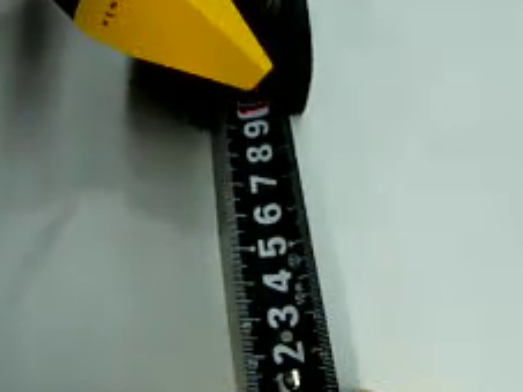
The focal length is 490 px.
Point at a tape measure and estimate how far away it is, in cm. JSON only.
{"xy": [273, 280], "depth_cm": 11.9}
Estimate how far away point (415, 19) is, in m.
0.183
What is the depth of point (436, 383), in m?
0.124
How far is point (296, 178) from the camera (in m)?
0.139
